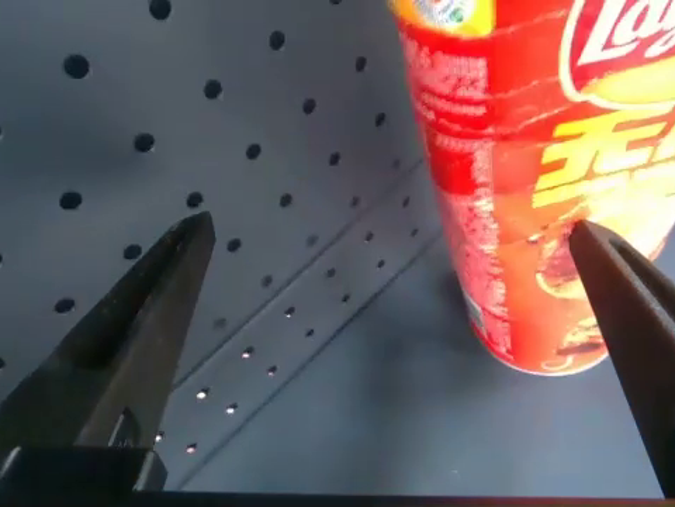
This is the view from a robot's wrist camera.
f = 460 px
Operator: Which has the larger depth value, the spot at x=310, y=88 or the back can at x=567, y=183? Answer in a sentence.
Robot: I'd go with the spot at x=310, y=88.
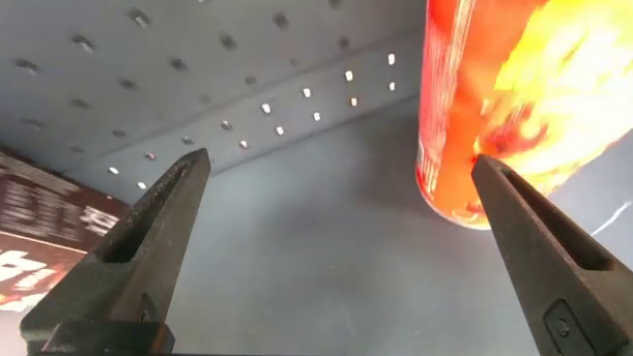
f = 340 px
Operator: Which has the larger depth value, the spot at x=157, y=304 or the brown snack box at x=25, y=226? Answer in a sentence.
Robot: I'd go with the brown snack box at x=25, y=226.
